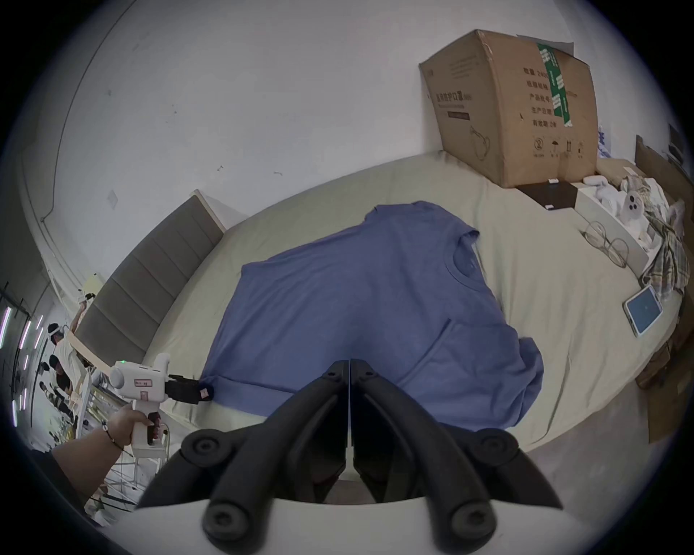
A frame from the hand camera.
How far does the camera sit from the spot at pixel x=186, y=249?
In this image, the depth of the spot at pixel x=186, y=249 is roughly 958 mm.
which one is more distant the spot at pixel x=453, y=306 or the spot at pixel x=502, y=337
Seen from the camera, of the spot at pixel x=453, y=306 and the spot at pixel x=502, y=337 the further one is the spot at pixel x=453, y=306.
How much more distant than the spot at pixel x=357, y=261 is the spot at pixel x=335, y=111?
Relative to the spot at pixel x=357, y=261, the spot at pixel x=335, y=111 is further back by 354 mm.
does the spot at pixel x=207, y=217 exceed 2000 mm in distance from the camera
nope
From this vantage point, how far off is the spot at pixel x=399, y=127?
In camera coordinates, the spot at pixel x=399, y=127 has a depth of 857 mm.
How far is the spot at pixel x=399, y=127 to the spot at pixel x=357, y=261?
The 3D distance between the spot at pixel x=399, y=127 and the spot at pixel x=357, y=261 comes to 874 mm.
